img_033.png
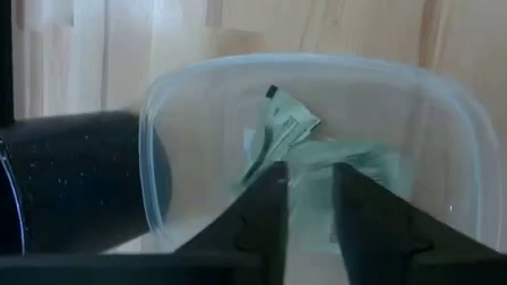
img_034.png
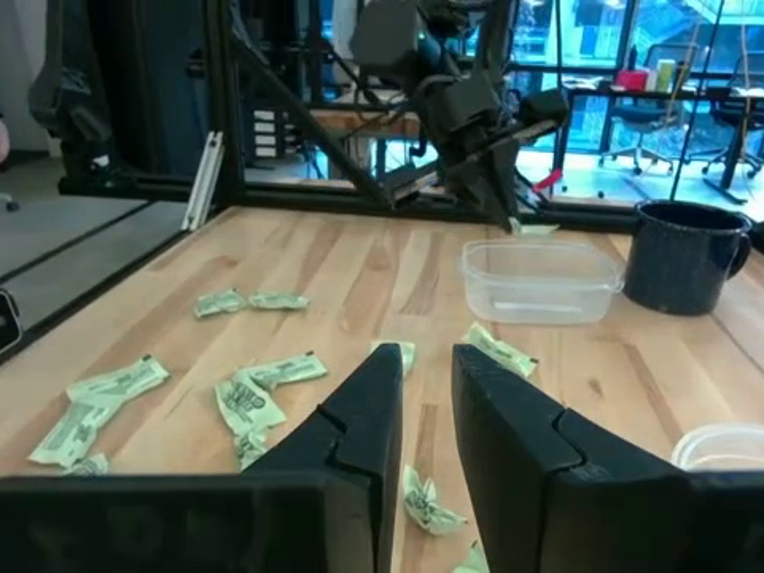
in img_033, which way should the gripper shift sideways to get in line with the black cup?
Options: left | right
left
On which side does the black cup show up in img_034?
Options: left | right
right
